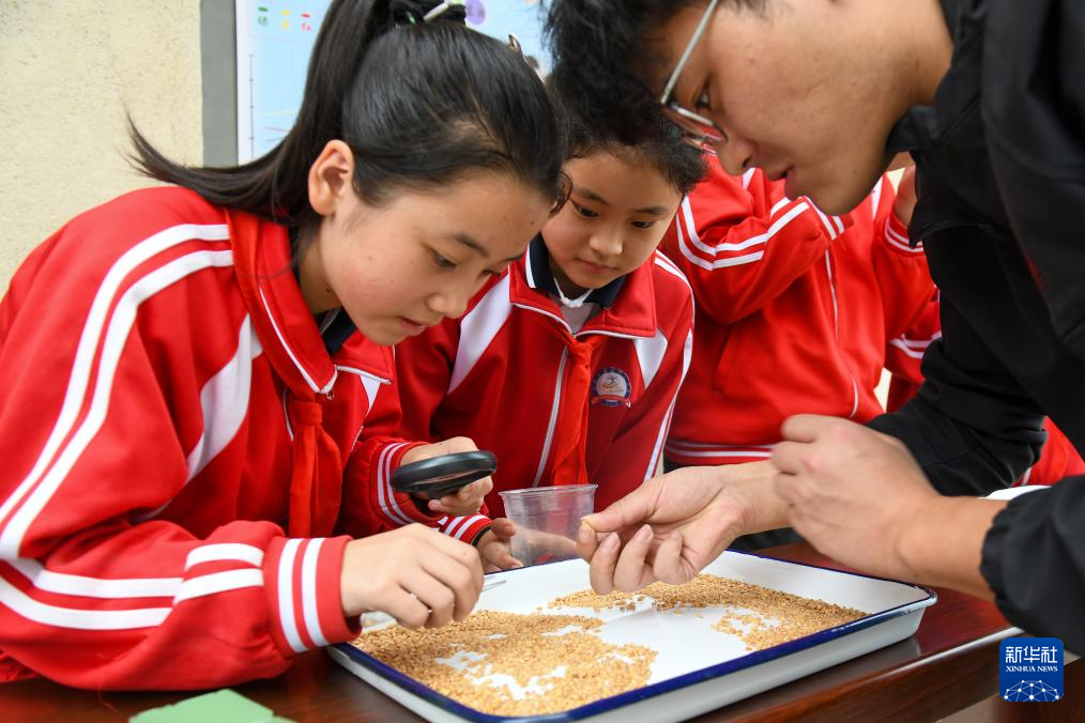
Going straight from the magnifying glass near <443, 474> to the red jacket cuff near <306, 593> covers 0.17 m.
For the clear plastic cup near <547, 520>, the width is 0.07 m.
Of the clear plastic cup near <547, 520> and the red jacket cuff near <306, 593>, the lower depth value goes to the red jacket cuff.
